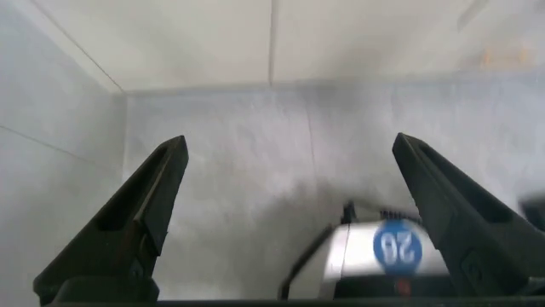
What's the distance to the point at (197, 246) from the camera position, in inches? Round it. 29 inches
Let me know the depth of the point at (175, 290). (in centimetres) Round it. 71 centimetres
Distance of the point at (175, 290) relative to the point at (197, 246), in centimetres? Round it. 12 centimetres
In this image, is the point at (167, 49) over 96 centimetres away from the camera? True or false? false
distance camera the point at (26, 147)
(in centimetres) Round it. 47 centimetres
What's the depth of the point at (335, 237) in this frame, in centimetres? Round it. 54 centimetres
